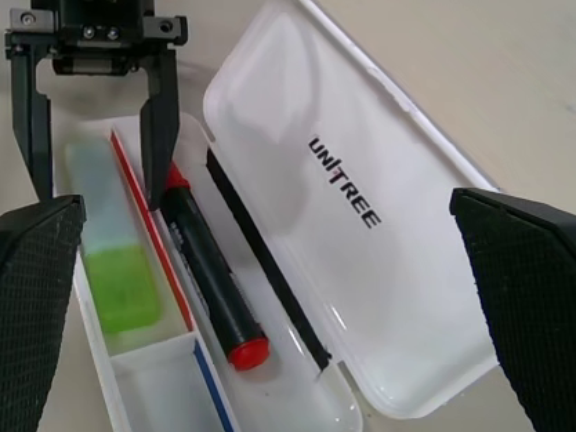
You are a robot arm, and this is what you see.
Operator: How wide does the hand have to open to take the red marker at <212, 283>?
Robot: I'd estimate 1.7 cm.
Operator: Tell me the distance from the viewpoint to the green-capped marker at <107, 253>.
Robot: 24.6 cm.
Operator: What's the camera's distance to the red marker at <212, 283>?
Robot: 24.2 cm.
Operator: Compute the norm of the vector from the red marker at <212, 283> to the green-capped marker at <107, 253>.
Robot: It comes to 4.9 cm.
